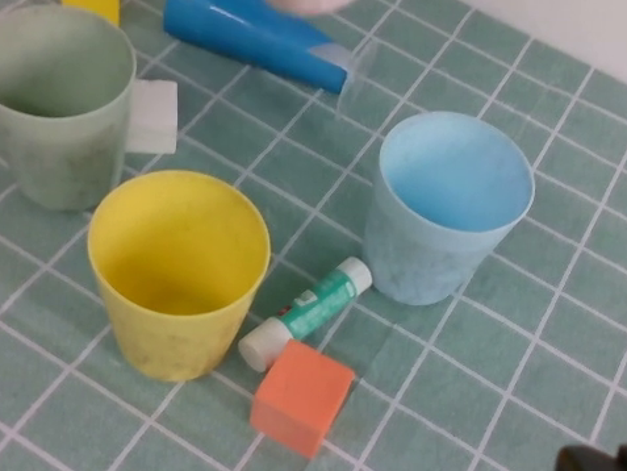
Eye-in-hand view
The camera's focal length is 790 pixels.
Quick check: width of the yellow cup at <179, 246>, in inches? Round it. Write numbers in words.
=> three inches
